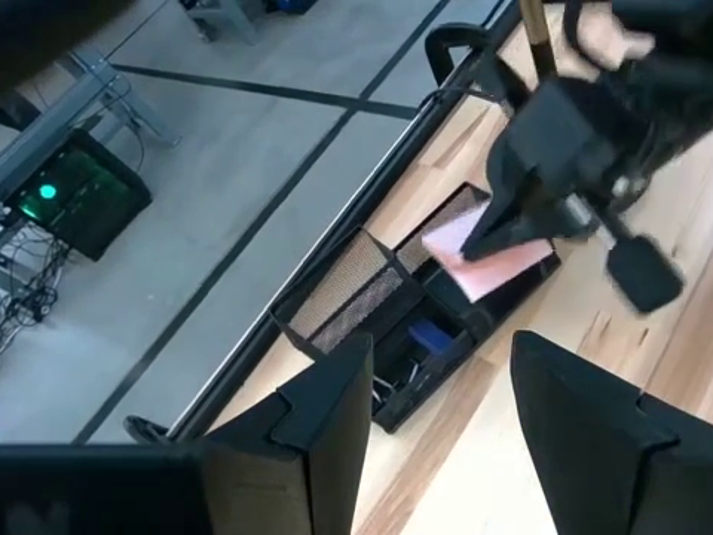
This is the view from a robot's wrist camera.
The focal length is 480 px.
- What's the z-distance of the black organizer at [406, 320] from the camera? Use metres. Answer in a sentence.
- Its depth is about 0.41 m.
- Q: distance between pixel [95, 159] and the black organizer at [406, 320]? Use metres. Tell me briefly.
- Close to 2.59 m.
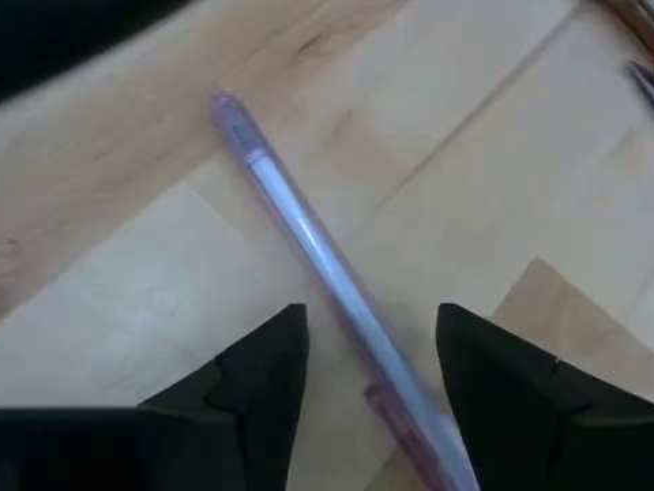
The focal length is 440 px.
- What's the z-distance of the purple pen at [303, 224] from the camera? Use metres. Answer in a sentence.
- Its depth is about 0.12 m.
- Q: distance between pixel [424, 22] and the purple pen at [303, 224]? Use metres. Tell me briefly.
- Close to 0.09 m.
